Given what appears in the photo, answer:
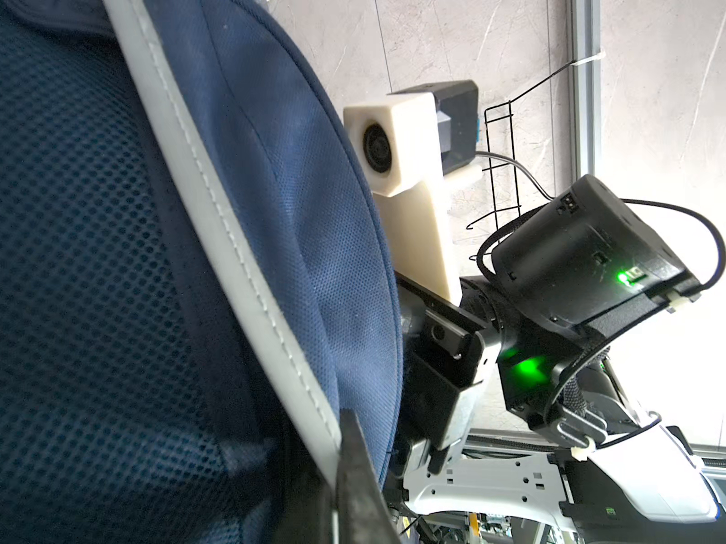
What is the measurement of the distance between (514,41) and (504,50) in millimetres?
17

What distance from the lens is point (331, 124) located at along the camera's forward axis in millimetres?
102

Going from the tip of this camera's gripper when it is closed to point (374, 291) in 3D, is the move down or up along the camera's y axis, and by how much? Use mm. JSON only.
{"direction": "up", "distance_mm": 42}

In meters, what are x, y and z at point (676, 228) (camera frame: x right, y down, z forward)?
(0.524, -0.069, 0.563)

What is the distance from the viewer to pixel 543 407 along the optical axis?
0.192 metres

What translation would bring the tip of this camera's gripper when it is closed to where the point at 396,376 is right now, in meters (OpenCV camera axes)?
(0.020, -0.013, 0.015)

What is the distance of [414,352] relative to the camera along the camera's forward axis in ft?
0.432

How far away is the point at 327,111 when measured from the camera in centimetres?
10.1

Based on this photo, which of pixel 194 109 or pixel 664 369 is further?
pixel 664 369

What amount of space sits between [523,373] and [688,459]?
183 mm

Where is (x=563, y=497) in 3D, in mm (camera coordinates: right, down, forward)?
(220, 235, 366)

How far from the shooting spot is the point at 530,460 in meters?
0.400

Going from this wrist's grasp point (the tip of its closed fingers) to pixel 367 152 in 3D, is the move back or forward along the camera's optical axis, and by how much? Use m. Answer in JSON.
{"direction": "forward", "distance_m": 0.022}

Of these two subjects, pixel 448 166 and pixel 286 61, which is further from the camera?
pixel 448 166

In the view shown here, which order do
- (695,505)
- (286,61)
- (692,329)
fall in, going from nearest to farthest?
(286,61)
(695,505)
(692,329)

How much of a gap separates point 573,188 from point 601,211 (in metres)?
0.016

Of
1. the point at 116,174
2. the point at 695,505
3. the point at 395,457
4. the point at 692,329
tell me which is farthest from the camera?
the point at 692,329

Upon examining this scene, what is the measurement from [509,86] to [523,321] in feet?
1.671

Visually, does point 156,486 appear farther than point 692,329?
No

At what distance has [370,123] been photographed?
0.370 feet

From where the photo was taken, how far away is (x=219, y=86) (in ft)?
0.261

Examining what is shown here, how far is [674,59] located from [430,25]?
36.2 centimetres

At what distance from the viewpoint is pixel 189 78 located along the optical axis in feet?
0.231

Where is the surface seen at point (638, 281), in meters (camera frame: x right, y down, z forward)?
(0.116, 0.004, 0.142)

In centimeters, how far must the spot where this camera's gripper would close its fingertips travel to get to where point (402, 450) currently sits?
3.9

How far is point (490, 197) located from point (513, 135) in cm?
10.6

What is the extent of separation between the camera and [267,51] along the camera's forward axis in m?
0.090
